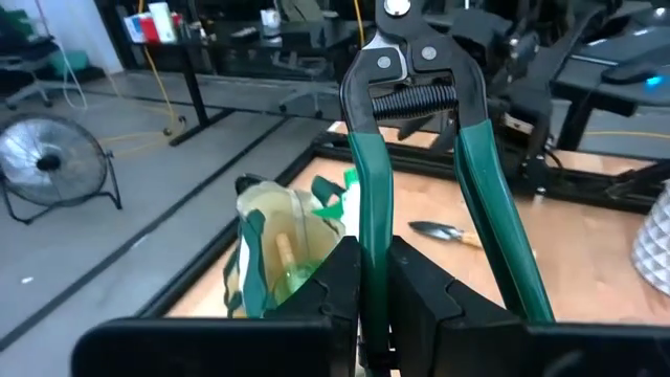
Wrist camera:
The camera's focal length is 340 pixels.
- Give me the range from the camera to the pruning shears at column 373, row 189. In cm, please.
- 10.1 cm or so.
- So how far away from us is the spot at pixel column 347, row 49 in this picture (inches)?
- Roughly 80.0 in from the viewpoint.
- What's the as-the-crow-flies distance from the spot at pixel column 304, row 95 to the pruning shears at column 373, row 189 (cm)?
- The distance is about 333.8 cm.
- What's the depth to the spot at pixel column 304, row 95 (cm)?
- Roughly 328.8 cm from the viewpoint.
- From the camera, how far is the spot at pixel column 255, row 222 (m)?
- Around 0.335 m.
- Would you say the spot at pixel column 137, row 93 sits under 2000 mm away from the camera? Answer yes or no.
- No.
